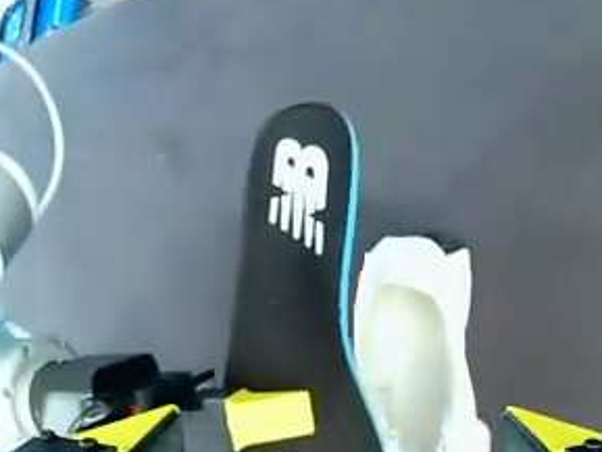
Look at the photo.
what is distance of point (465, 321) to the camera 36.2 cm.
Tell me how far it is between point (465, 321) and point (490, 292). 3.4 cm.
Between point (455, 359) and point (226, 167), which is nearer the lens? Point (455, 359).
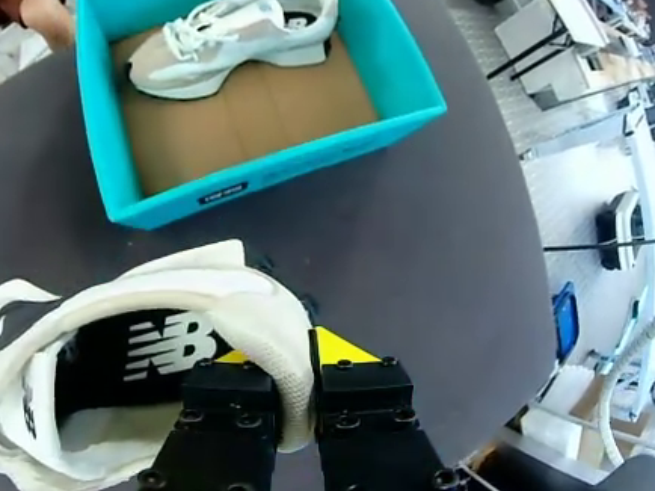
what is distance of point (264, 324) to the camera 9.0 cm.
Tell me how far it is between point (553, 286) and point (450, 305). 185.0 cm.
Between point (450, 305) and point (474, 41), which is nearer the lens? Point (450, 305).
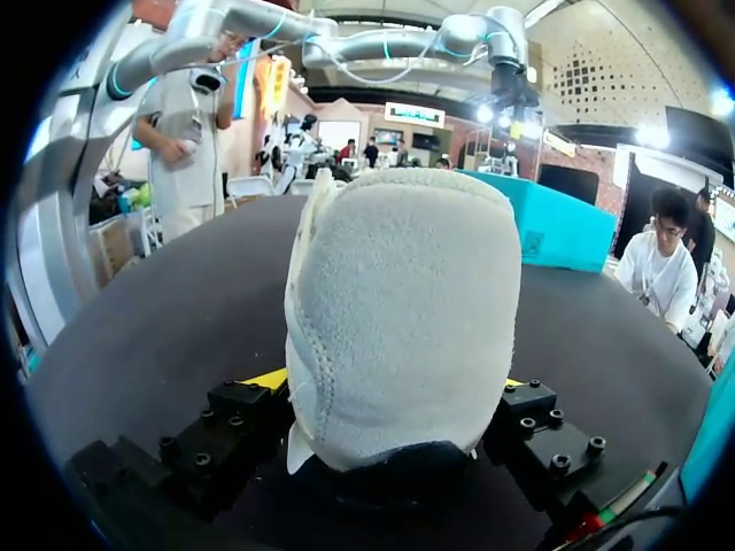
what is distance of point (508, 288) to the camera 5.9 cm.
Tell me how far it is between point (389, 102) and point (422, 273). 754.9 cm.
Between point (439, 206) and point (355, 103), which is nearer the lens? Point (439, 206).
